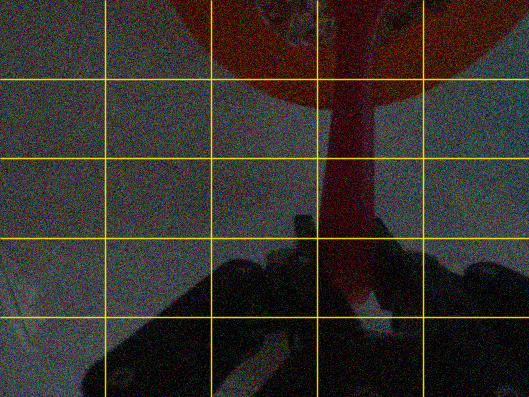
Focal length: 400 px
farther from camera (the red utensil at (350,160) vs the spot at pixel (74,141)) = the spot at pixel (74,141)
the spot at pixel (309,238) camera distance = 0.15 m
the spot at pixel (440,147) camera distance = 0.20 m
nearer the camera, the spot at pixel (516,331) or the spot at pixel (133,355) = the spot at pixel (133,355)
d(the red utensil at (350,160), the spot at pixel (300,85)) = 0.04 m
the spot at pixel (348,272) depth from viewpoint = 0.14 m
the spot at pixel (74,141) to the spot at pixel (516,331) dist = 0.22 m
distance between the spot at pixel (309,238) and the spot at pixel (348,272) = 0.02 m
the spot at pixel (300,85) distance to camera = 0.16 m
